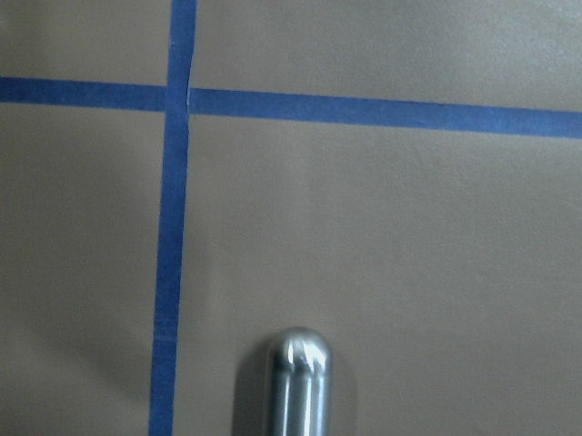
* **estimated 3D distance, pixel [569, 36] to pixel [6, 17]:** 211 millimeters
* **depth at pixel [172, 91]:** 160 millimeters
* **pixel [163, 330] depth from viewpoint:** 164 millimeters
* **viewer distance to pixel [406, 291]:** 160 millimeters
